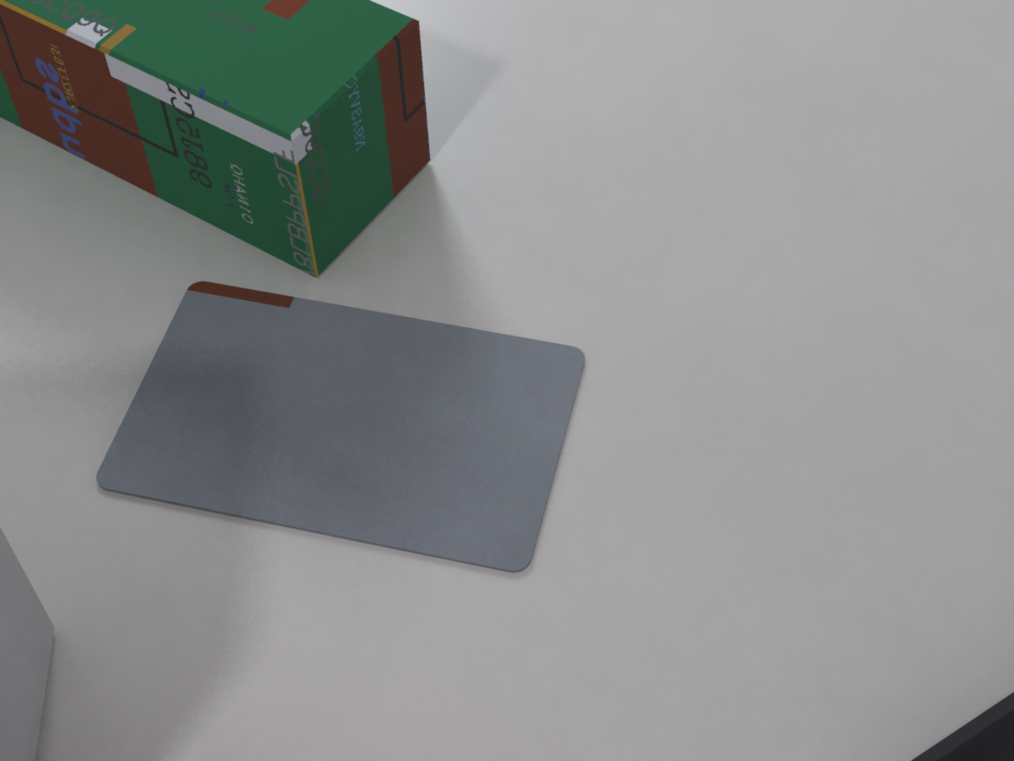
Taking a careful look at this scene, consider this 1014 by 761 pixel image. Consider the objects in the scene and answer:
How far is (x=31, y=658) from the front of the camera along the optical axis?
255 mm

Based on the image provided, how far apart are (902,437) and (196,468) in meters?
0.137

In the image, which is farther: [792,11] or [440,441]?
[792,11]

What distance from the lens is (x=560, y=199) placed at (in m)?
0.332

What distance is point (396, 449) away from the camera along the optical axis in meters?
0.291

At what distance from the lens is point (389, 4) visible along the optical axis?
0.375 m

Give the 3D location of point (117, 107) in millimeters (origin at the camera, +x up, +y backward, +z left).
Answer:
(58, -317, 82)

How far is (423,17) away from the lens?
0.372 meters

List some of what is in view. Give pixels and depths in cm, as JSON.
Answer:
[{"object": "card", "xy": [350, 424], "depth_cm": 29.5}]

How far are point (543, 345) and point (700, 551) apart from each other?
0.185 ft

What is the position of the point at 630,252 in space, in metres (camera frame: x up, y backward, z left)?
(0.028, -0.323, -0.027)

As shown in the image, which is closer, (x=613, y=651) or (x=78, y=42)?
(x=613, y=651)

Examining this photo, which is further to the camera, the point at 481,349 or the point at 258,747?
the point at 481,349

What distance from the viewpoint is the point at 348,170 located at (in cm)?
31.0

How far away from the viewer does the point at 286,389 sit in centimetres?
30.1

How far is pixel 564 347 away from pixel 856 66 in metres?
0.112

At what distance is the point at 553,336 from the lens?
0.309m

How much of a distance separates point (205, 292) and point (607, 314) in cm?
8.5
